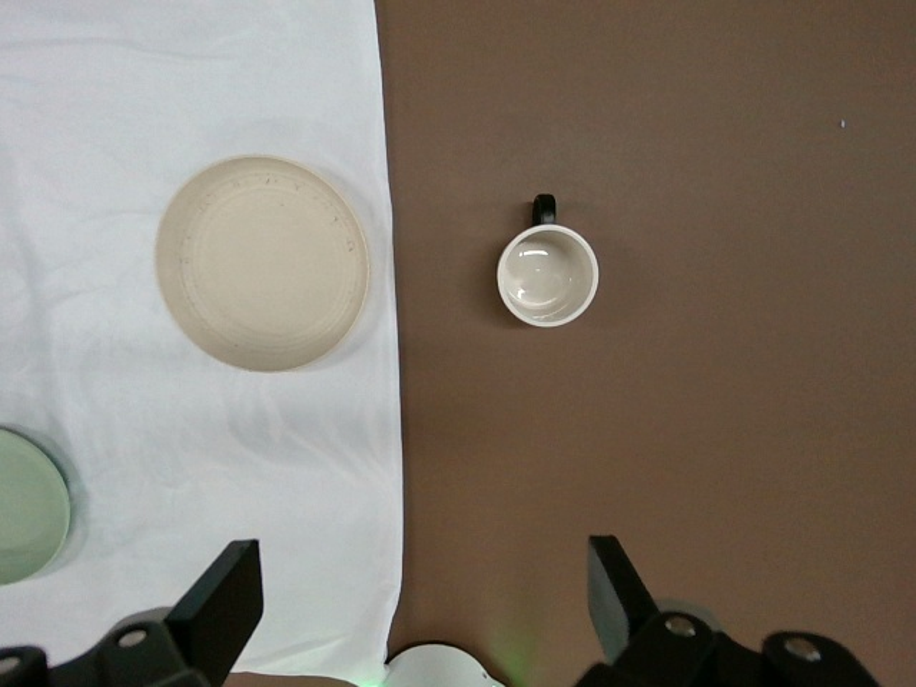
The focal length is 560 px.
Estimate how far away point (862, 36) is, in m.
0.554
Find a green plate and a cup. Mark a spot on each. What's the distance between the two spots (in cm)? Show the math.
Green plate: at (33, 490), depth: about 65.3 cm
Cup: at (548, 265), depth: about 60.1 cm
Gap in the image plane: about 65.7 cm
Depth gap = 65.3 - 60.1 = 5.2 cm
Straight-line distance = sqrt(gap in the image plane^2 + depth gap^2) = sqrt(65.7^2 + 5.2^2) = 65.9 cm
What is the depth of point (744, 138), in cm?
57.3
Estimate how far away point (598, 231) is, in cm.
59.5
